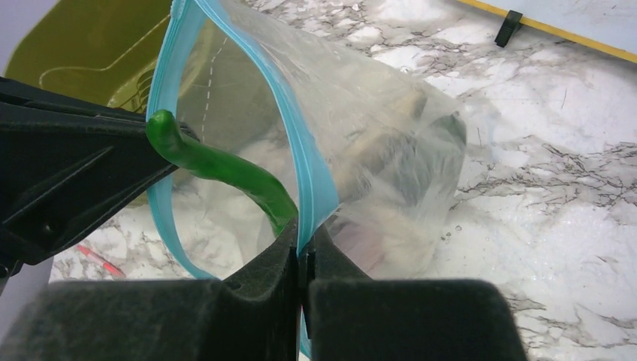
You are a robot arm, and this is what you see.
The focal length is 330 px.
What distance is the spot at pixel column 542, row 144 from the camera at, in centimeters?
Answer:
Estimated at 31.9cm.
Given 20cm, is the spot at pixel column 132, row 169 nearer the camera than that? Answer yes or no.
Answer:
yes
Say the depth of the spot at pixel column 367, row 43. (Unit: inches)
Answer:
Close to 16.6in.
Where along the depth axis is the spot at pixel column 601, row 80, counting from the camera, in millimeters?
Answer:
Looks like 307mm.
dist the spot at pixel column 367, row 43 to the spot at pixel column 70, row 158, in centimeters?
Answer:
Just about 37.2cm.
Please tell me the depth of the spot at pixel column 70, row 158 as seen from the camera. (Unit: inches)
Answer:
Somewhere near 5.2in.
